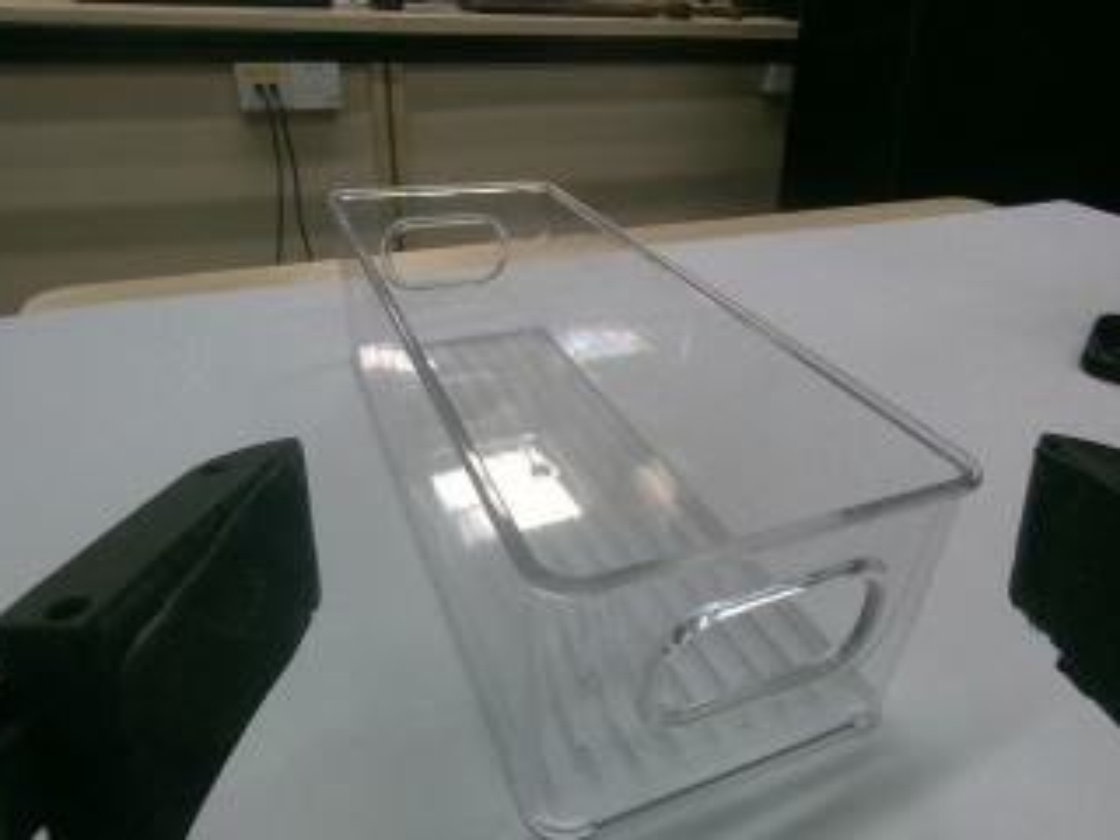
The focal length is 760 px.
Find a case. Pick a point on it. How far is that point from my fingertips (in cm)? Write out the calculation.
Where the fingertips would meet: at (653, 470), depth ≈ 11.4 cm
Case: at (684, 502), depth ≈ 26.6 cm
Ahead = object depth - fingertip depth = 26.6 - 11.4 = 15.2 cm
Right of the fingertips ≈ 2.4 cm
Down from the fingertips ≈ 2.1 cm
Straight-line distance = √(ahead² + right² + down²) = √(15.2² + 2.4² + 2.1²) = 15.5 cm
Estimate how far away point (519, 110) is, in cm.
157.9
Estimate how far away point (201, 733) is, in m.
0.067
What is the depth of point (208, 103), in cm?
128.5
